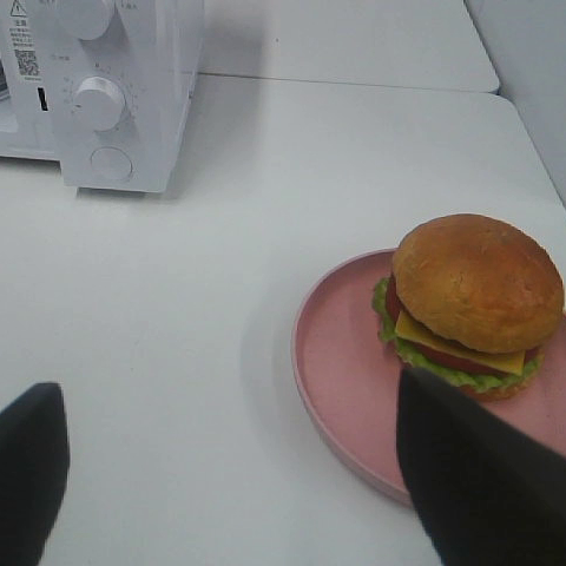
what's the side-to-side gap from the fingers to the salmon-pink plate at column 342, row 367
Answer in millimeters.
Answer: right 84 mm
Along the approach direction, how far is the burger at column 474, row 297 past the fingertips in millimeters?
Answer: about 226 mm
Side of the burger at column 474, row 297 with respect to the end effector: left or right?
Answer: right
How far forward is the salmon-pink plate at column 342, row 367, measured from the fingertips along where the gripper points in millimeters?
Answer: about 266 mm
